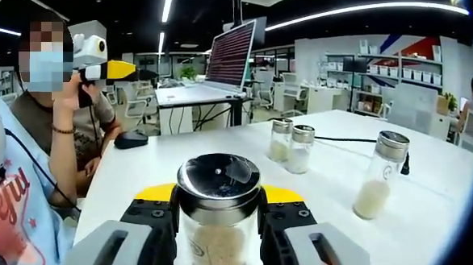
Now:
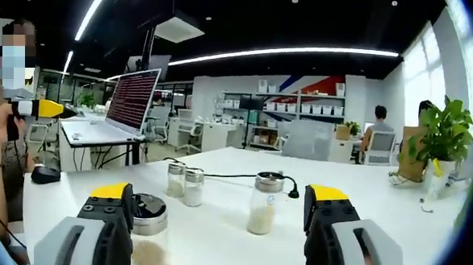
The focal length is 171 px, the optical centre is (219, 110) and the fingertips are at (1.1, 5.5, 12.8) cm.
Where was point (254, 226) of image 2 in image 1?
[362, 207]
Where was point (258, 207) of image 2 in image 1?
[371, 180]
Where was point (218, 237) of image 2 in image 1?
[319, 216]
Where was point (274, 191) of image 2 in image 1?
[397, 158]
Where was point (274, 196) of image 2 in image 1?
[392, 168]
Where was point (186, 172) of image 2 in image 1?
[293, 130]
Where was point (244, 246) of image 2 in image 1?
[348, 232]
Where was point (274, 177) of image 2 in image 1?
[398, 139]
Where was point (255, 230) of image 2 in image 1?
[362, 213]
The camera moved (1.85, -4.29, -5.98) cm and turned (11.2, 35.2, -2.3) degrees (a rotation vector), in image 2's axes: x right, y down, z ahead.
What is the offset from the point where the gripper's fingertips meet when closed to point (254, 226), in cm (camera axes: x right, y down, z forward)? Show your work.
Same point in image 1: (362, 207)
Lens distortion: too large to triangulate
Depth ≈ 26.5 cm
Right of the camera ≈ 6.7 cm
Down from the camera ≈ 22.3 cm
From the fingertips = (right, down, depth) − fingertips = (6.7, 22.3, 26.5) − (1.1, 5.5, 12.8) = (5.6, 16.8, 13.7) cm
Between the fingers? no
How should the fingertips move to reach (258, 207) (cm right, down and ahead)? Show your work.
Same point in image 1: (371, 180)
Lens distortion: too large to triangulate
Depth ≈ 26.9 cm
Right of the camera ≈ 7.2 cm
Down from the camera ≈ 17.8 cm
From the fingertips = (right, down, depth) − fingertips = (7.2, 17.8, 26.9) − (1.1, 5.5, 12.8) = (6.1, 12.3, 14.1) cm
Between the fingers? no
